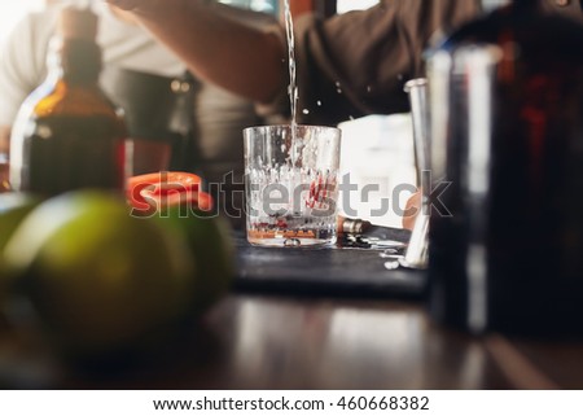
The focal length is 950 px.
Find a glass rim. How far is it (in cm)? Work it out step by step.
Position in the image: (289, 127)
Edges: (242, 130), (338, 127)
Size in pixels = √((338 − 242)² + (130 − 127)²) = 96 px
Actual size ≈ 9.2 cm
Depth = focal length × actual size ÷ size in pixels = 950 × 9.2 ÷ 96 = 91.0 cm
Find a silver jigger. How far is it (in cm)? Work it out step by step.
Position in the image: (421, 167)
Edges: (419, 267), (420, 78)
Size in pixels = √((420 − 419)² + (267 − 78)²) = 189 px
Actual size ≈ 14.3 cm
Depth = focal length × actual size ÷ size in pixels = 950 × 14.3 ÷ 189 = 71.9 cm
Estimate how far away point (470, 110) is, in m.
0.527
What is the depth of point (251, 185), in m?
0.926
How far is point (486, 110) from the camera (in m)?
0.524
